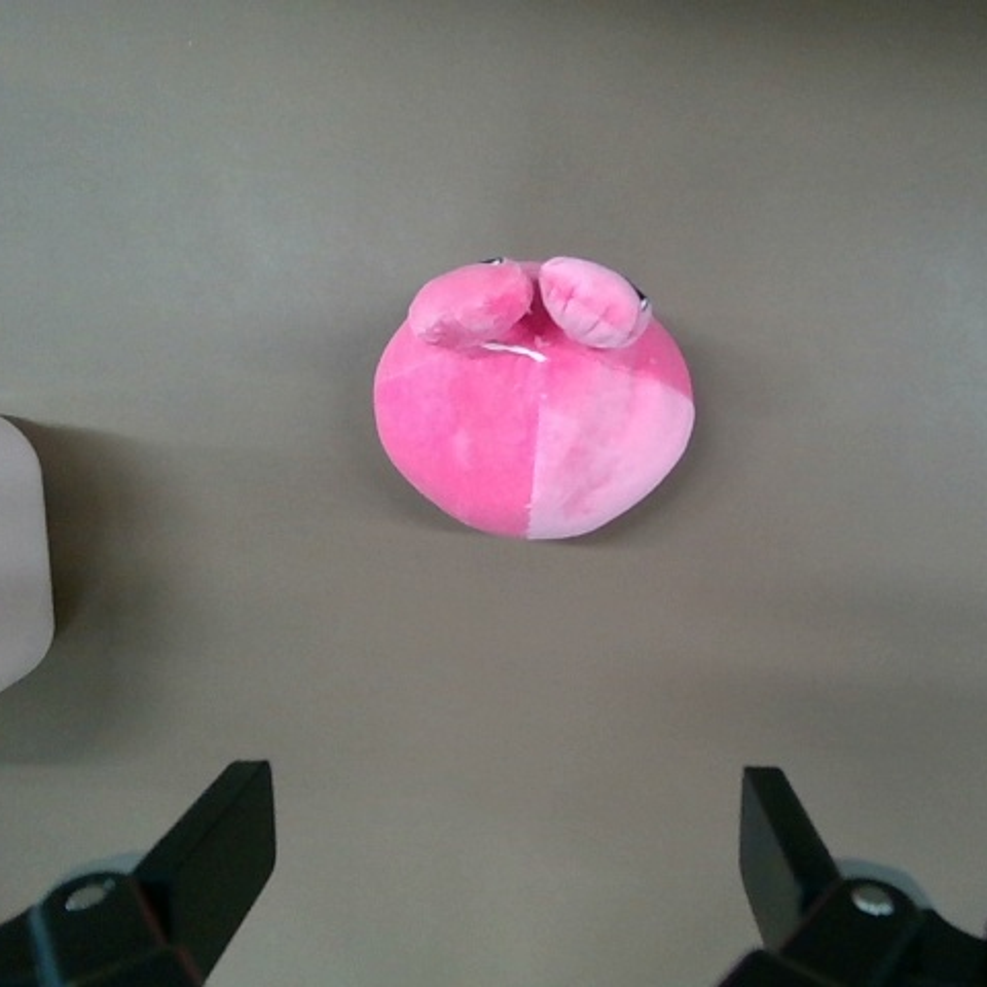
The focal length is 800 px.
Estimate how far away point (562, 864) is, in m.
0.560
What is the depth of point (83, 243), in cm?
50.5
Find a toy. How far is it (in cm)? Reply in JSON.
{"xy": [533, 381], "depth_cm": 40.8}
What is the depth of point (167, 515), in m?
0.530
